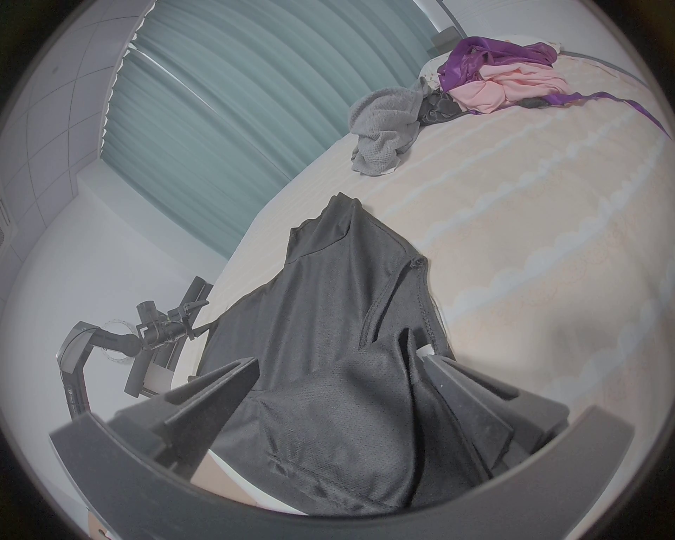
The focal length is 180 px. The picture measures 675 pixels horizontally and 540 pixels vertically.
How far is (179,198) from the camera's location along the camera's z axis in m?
1.684

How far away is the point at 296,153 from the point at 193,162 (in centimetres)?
115.6

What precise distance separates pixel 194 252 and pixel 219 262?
1.336 feet

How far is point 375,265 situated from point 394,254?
2.2cm

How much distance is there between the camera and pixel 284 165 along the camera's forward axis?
1.451 m

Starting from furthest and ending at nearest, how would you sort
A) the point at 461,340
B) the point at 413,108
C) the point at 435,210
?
the point at 413,108
the point at 435,210
the point at 461,340

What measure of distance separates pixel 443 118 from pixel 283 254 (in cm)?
45.3

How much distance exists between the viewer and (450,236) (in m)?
0.145

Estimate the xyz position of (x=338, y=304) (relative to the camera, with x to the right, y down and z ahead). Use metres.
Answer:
(0.002, 0.035, 0.185)

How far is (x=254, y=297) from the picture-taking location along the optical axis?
35.2 cm

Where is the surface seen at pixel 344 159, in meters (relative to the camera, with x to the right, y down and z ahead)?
(0.026, -0.368, 0.552)

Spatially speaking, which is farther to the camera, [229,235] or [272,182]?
[229,235]

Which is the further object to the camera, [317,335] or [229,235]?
[229,235]

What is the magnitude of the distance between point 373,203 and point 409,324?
195mm

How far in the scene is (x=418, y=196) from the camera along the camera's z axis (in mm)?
203

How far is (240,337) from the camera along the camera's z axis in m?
0.300

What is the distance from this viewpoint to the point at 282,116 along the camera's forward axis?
113.6cm

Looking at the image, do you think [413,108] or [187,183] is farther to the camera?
[187,183]

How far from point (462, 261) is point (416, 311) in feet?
0.179

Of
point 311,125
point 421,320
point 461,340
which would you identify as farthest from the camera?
point 311,125

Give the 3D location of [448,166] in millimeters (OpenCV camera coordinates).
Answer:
(146, -134, 194)

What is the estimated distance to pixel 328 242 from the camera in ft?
0.878

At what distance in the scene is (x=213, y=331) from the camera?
447 millimetres
